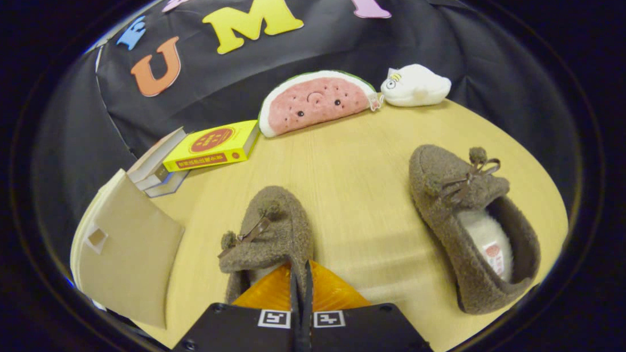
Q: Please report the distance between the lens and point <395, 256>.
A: 15.3 cm
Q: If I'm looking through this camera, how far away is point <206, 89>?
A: 60.0 cm
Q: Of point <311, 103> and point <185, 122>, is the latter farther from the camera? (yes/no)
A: yes
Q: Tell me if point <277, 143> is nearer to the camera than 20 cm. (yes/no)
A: no
